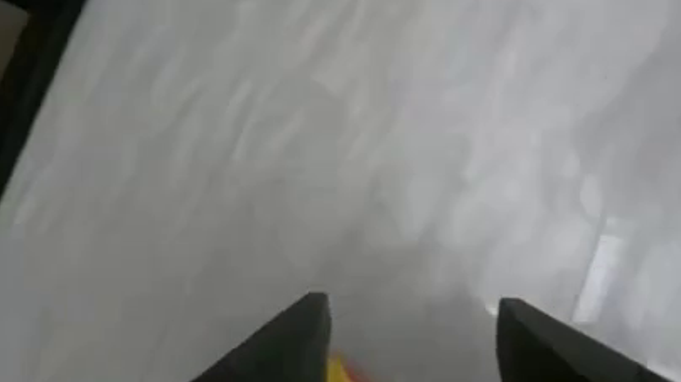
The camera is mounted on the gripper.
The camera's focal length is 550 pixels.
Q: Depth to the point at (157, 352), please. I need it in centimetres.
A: Somewhere near 14.1 centimetres.
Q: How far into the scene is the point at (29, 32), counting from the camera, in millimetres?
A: Approximately 165 millimetres.
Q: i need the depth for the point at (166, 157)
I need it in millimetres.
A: I'd say 151 millimetres.
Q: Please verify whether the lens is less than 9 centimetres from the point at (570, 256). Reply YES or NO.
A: NO
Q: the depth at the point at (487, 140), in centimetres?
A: Close to 14.1 centimetres.
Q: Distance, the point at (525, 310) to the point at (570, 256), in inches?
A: Approximately 1.7 inches.
